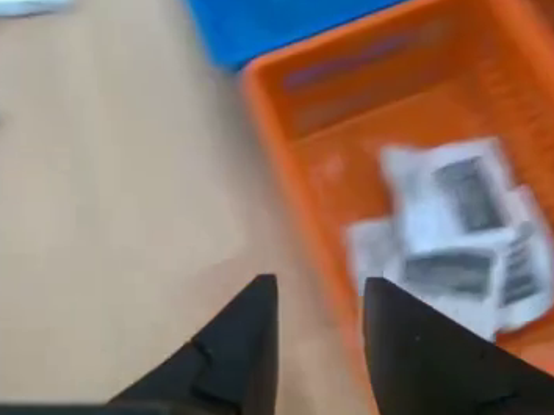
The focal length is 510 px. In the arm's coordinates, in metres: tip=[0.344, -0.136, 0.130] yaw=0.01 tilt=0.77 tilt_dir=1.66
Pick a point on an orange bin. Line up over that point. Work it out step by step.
Orange bin: at (435, 72)
Going straight down, the gripper lands at: (315, 385)
Gap right in the image ≈ 0.065 m
Gap up in the image ≈ 0.149 m
Image right, in the arm's axes = (cos(yaw), sin(yaw)) = (cos(0.01), sin(0.01)) = (1.000, 0.010)
Image up, in the arm's axes = (-sin(yaw), cos(yaw)) = (-0.010, 1.000)
Move = gap right × image right + gap up × image up = 0.065 × (1.000, 0.010) + 0.149 × (-0.010, 1.000) = (0.064, 0.150) m
New position = tip + move = (0.344, -0.136) + (0.064, 0.150) = (0.408, 0.014) m
Length of the move = √(0.064² + 0.150²) = 0.163 m
Already lined up (within 0.02 m)? 0.163 ≥ 0.02, so no
